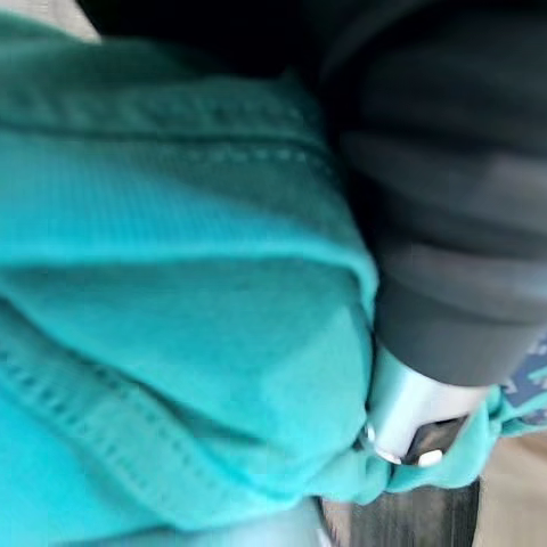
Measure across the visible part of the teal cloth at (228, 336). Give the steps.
Real size ~ 9.2 cm
Edge pixels: (228, 75), (228, 523)
Apparent size = 523 - 75 = 448 px
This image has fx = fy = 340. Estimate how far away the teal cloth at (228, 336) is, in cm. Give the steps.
Depth = focal length * real size / apparent size = 340 * 9.2 / 448 = 7.0 cm
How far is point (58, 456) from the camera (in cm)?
6.2
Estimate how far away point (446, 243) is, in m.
0.065
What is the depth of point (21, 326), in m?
0.061
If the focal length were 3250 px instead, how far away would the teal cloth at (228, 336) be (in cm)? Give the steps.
Depth = focal length * real size / apparent size = 3250 * 9.2 / 448 = 66.7 cm
